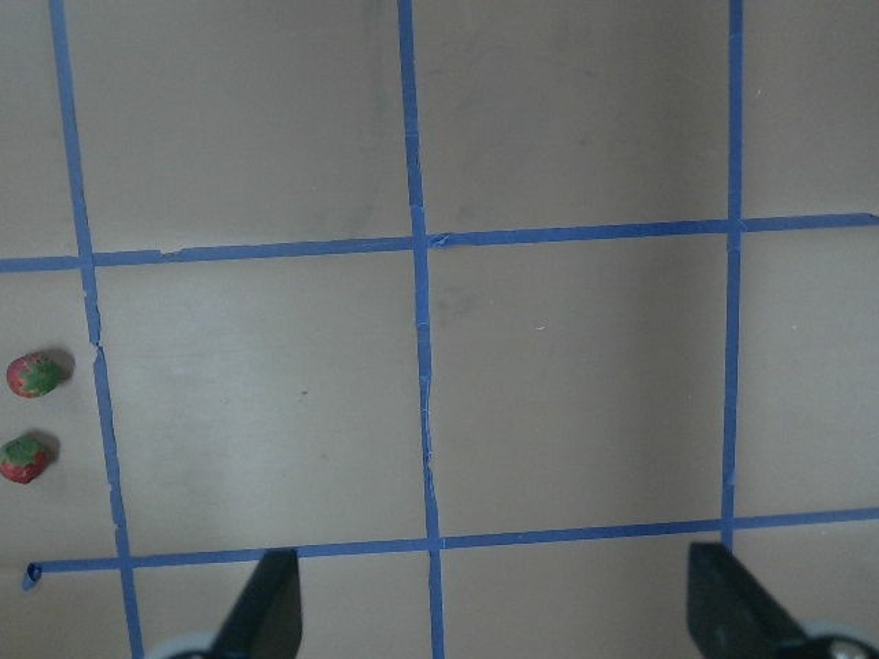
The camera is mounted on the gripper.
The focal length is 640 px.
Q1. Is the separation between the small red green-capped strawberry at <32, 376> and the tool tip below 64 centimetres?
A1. Yep.

